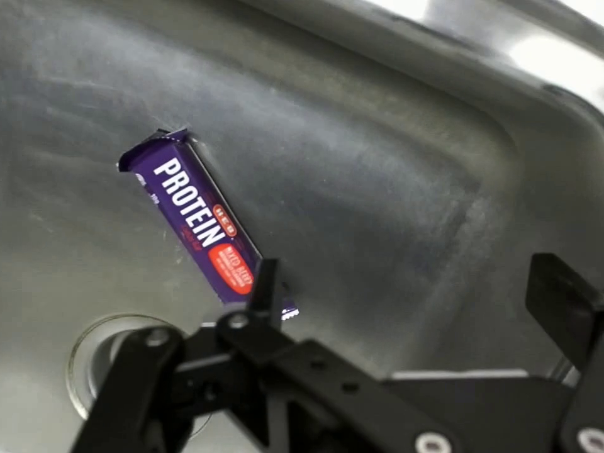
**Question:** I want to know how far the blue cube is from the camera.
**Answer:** Not in view

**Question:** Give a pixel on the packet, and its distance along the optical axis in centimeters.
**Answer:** (194, 210), 28.7 cm

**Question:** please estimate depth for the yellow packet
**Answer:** Not in view

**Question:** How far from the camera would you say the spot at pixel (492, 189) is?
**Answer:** Around 27.7 cm

